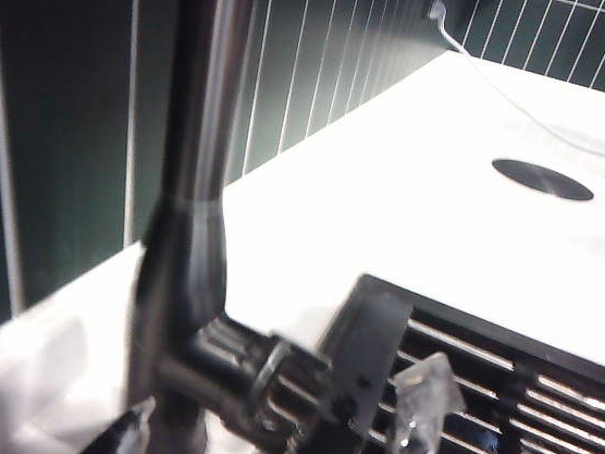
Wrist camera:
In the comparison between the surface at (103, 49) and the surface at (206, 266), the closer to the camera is the surface at (206, 266).
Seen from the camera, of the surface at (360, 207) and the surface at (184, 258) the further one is the surface at (360, 207).
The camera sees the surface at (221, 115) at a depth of one hundred sixty-nine millimetres.
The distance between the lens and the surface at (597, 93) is one thousand seven hundred thirty-three millimetres.
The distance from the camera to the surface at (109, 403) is two hundred sixty-nine millimetres.
